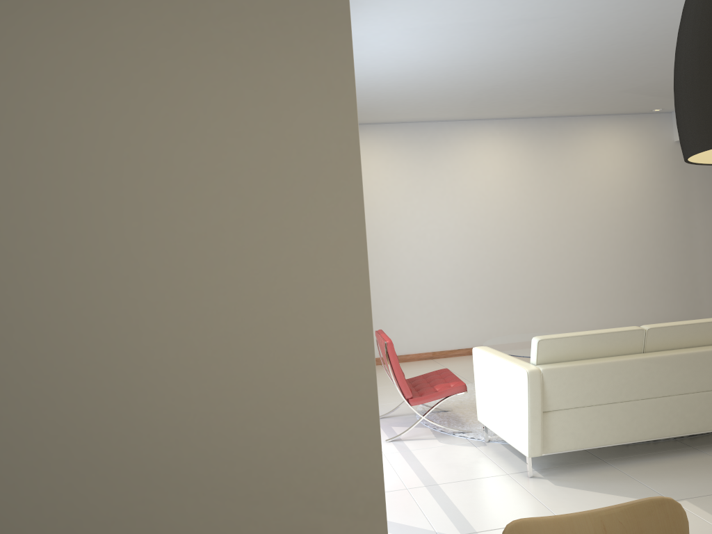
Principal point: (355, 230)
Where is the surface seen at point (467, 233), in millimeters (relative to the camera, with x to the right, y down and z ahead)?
(1516, 45, 8364)

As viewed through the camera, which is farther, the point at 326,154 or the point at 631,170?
the point at 631,170

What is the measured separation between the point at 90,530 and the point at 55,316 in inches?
27.7

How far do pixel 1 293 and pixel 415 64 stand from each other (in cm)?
431

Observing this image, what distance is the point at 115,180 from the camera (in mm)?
2052

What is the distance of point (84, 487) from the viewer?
2.00 meters

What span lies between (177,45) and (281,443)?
55.4 inches

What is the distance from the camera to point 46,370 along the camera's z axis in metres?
2.00

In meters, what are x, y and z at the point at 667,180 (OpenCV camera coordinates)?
(4.52, -0.73, 8.92)

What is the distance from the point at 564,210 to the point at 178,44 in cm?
742

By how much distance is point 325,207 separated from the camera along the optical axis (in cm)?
217

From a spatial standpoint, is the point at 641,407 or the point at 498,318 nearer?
the point at 641,407

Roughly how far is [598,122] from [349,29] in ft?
24.5

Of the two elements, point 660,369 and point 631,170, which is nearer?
point 660,369

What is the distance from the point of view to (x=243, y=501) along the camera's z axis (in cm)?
209

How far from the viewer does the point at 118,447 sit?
2025mm

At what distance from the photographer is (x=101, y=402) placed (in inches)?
79.6

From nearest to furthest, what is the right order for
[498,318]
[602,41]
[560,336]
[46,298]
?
[46,298] → [560,336] → [602,41] → [498,318]

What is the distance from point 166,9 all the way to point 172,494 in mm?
1634

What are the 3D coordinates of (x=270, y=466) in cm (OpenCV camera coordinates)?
(-29, 81, 211)

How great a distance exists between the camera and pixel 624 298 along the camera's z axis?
8.74 meters

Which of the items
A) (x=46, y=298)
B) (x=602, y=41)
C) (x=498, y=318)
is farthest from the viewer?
(x=498, y=318)

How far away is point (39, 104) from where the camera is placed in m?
2.02
